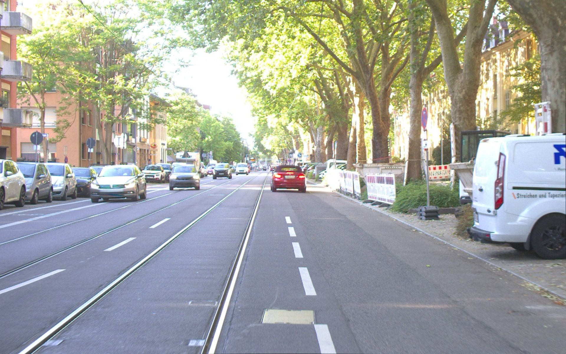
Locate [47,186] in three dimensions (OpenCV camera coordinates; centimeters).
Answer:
(-895, 51, 3858)

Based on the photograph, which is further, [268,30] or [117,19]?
[117,19]

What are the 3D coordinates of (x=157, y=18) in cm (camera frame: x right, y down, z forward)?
(-927, -1160, 7597)

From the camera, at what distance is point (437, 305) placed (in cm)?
1112

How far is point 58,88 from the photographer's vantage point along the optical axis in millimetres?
70421

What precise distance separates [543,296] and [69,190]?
32.9 meters

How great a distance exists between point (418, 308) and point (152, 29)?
67.0 metres

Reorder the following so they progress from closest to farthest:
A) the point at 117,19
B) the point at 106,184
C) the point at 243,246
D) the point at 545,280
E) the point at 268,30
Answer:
the point at 545,280 < the point at 243,246 < the point at 106,184 < the point at 268,30 < the point at 117,19

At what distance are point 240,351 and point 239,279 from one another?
5.38m

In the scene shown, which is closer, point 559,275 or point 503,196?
point 559,275

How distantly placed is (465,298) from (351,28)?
149 feet

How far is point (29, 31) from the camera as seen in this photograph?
196 ft

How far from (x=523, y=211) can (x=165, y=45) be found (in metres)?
63.3

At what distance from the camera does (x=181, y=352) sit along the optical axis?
789 cm

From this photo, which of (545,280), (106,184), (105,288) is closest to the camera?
(105,288)

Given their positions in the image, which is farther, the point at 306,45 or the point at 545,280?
the point at 306,45

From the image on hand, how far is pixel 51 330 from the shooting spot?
9038 mm

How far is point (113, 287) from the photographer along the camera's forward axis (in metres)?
12.0

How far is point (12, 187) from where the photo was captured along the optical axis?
3281 centimetres

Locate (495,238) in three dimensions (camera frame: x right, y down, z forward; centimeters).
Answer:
(345, 104, 1626)

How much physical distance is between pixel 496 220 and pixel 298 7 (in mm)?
33555

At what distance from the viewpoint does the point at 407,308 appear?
1066 centimetres

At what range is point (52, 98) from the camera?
7409 cm
